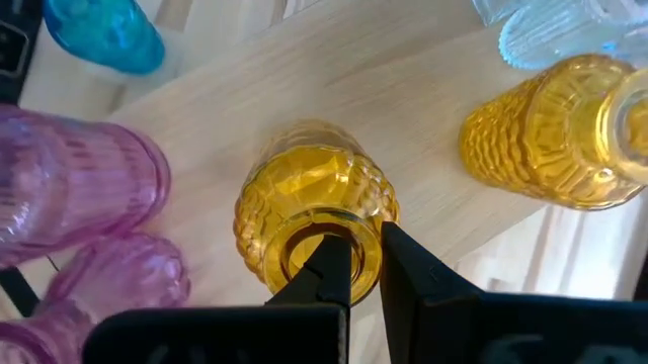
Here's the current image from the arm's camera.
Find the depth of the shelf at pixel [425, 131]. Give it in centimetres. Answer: It's 22.0 cm away.
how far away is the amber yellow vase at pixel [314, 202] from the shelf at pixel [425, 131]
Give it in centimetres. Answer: About 14.3 cm apart.
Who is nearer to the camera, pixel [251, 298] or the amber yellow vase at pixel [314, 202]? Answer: The nearer one is the amber yellow vase at pixel [314, 202].
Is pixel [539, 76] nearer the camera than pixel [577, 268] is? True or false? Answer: True
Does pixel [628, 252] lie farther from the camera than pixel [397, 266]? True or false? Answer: True
